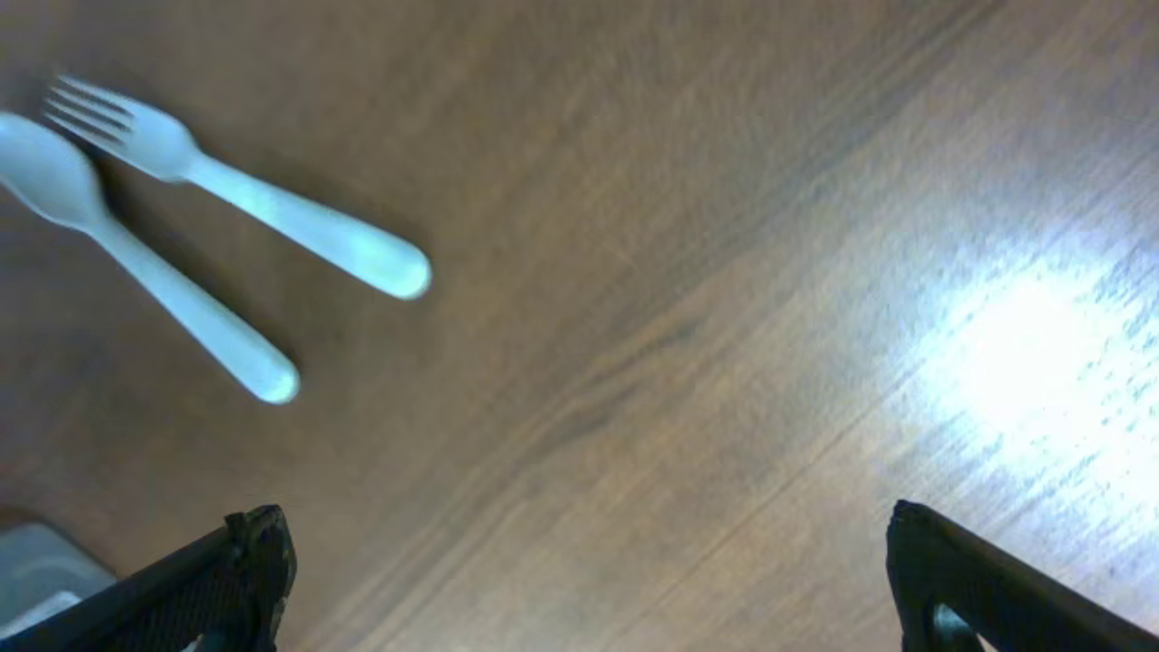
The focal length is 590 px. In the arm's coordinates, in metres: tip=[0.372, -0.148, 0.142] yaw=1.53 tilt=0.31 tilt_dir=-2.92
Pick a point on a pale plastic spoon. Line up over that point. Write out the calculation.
Pale plastic spoon: at (46, 171)
Where the gripper would land: (604, 361)
Gap right in the image ≈ -0.229 m
Gap up in the image ≈ 0.076 m
Image right, in the arm's axes = (cos(yaw), sin(yaw)) = (cos(1.53), sin(1.53)) = (0.041, 0.999)
Image up, in the arm's axes = (-sin(yaw), cos(yaw)) = (-0.999, 0.041)
Move = gap right · image right + gap up · image up = -0.229 · (0.041, 0.999) + 0.076 · (-0.999, 0.041) = (-0.085, -0.226) m
New position = tip + move = (0.372, -0.148) + (-0.085, -0.226) = (0.287, -0.374) m
Distance to move = √((-0.085)² + (-0.226)²) = 0.241 m
Lined up before the move (within 0.02 m)? 0.241 ≥ 0.02, so no
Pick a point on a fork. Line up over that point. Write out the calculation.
Fork: at (118, 124)
Where the gripper would land: (604, 361)
Gap right in the image ≈ -0.197 m
Gap up in the image ≈ 0.094 m
Image right, in the arm's axes = (cos(yaw), sin(yaw)) = (cos(1.53), sin(1.53)) = (0.041, 0.999)
Image up, in the arm's axes = (-sin(yaw), cos(yaw)) = (-0.999, 0.041)
Move = gap right · image right + gap up · image up = -0.197 · (0.041, 0.999) + 0.094 · (-0.999, 0.041) = (-0.102, -0.193) m
New position = tip + move = (0.372, -0.148) + (-0.102, -0.193) = (0.270, -0.341) m
Distance to move = √((-0.102)² + (-0.193)²) = 0.218 m
Lined up before the move (within 0.02 m)? 0.218 ≥ 0.02, so no
